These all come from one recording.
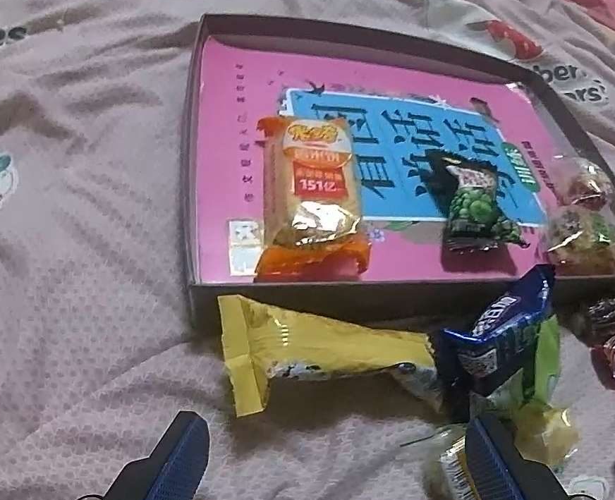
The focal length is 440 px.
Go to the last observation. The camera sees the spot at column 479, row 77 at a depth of 13.7 inches.
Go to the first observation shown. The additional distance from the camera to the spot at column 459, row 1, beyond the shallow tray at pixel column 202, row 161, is 6.4 inches.
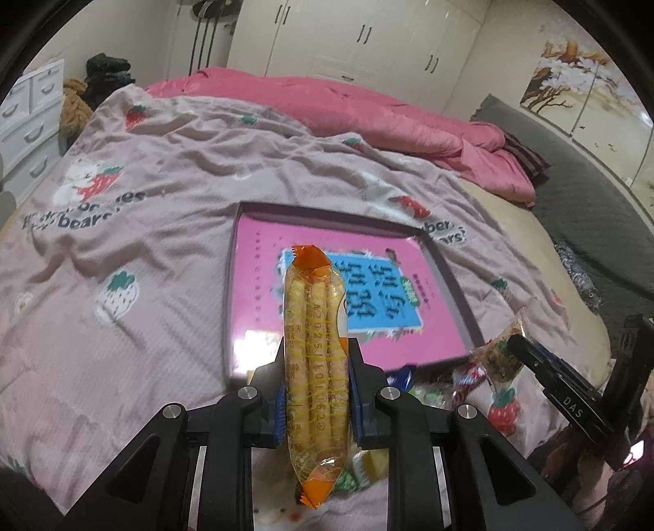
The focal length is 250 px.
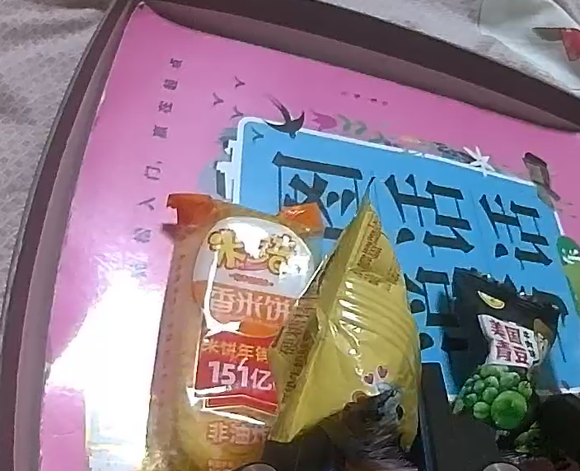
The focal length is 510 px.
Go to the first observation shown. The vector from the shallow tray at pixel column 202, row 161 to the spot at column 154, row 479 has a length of 7.0 inches.
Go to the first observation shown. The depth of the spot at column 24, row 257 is 6.7 inches.
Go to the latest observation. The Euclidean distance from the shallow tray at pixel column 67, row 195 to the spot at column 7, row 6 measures 4.3 inches.
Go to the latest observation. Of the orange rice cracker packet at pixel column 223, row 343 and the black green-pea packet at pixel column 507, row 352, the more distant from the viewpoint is the black green-pea packet.
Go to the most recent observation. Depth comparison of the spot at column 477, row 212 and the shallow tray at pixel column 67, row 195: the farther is the spot at column 477, row 212.
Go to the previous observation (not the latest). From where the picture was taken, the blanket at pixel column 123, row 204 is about 9.7 inches away.
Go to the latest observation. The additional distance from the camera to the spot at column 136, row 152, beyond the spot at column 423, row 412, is 3.3 inches.
